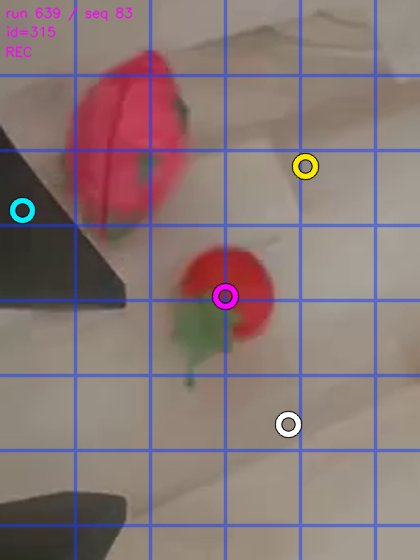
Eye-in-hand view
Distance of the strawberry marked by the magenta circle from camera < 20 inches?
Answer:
yes
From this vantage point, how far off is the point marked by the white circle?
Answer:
roughly 11.6 inches
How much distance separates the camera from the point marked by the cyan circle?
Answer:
roughly 2.8 inches
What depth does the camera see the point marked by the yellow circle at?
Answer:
roughly 12.9 inches
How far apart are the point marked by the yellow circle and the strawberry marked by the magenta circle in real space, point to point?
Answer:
roughly 3.6 inches
